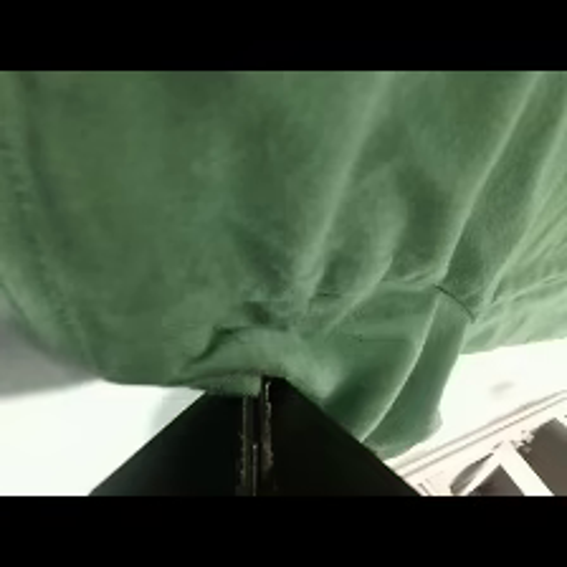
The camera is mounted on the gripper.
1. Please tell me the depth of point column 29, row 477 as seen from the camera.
The camera is 0.154 meters from point column 29, row 477.
